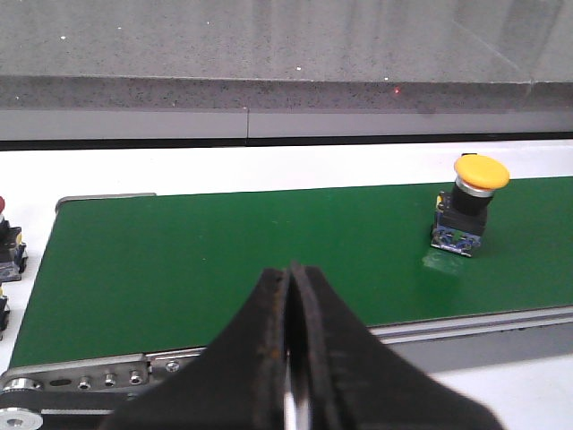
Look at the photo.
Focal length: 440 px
Only counting the approach direction, the green conveyor belt is forward of the fingertip plane by 7.2 inches.
From the end effector fingertips to the yellow button at (484,172) it is 10.7 inches.
I need to move sideways to line up with the green conveyor belt, and the move is 4.0 inches left.
